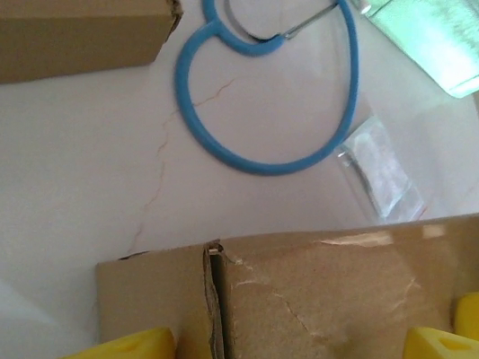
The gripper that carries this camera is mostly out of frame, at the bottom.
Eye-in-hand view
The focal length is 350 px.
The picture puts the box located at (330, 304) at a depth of 3.8 inches.
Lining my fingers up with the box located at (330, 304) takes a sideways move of 0.4 inches right.
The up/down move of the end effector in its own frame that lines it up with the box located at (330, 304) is 0.3 inches up.
